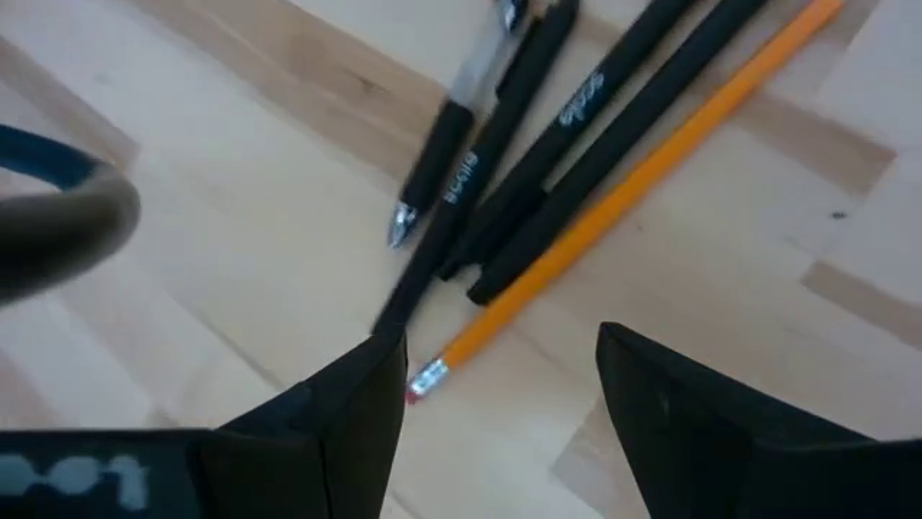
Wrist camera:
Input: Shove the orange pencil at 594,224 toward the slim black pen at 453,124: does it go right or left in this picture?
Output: left
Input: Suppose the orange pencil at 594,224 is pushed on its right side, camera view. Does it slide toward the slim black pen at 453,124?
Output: yes
